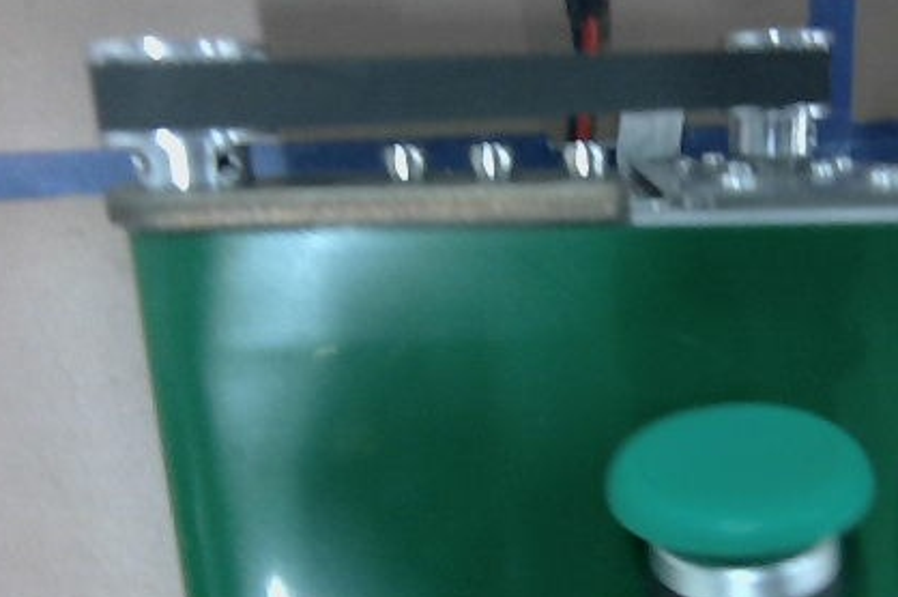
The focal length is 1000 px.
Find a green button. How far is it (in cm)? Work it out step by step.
Position in the image: (725, 484)
Opposite edges: (606, 484), (873, 484)
Size in the image = 873 - 606 = 267 px
True size ~ 4.2 cm
Distance = focal length * true size / size in the image = 1000 * 4.2 / 267 = 15.7 cm
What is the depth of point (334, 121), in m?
0.153
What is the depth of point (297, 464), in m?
0.165
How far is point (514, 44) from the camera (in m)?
0.212
